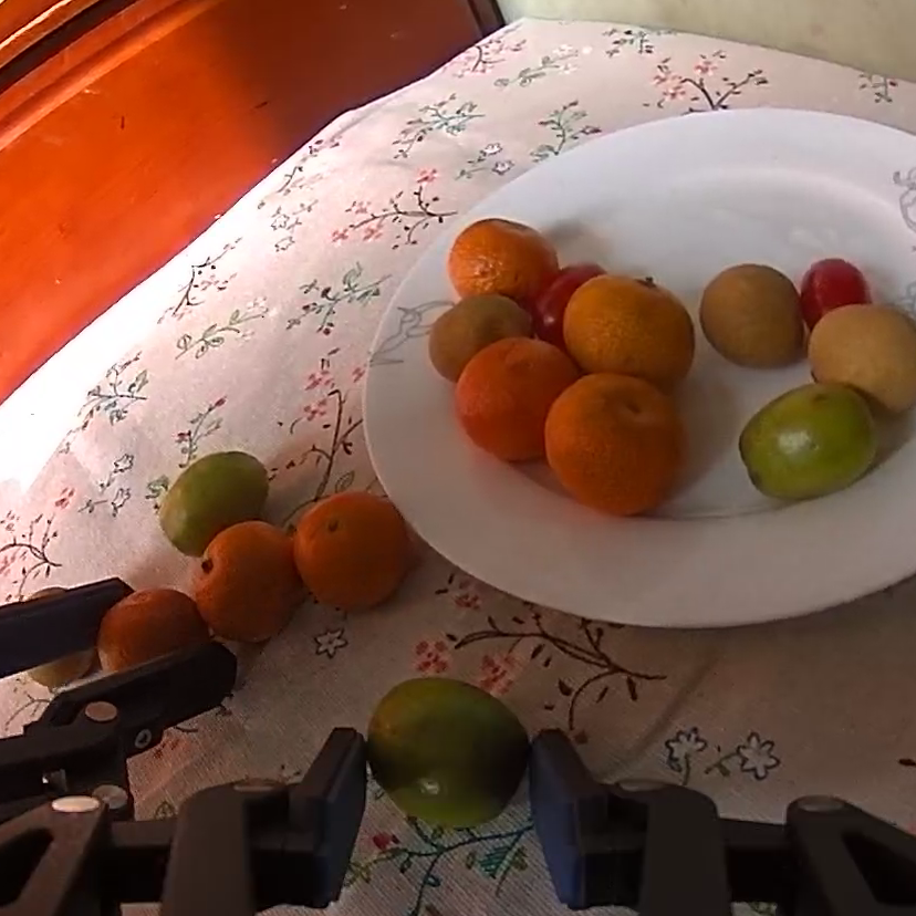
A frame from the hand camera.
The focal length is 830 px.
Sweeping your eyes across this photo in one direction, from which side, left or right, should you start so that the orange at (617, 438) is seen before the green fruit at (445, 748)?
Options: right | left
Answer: right
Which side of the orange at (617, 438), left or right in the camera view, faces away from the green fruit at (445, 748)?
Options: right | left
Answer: right
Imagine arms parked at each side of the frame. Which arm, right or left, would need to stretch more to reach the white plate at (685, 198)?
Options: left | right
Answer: left
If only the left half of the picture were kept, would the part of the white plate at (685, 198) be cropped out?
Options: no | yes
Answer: yes
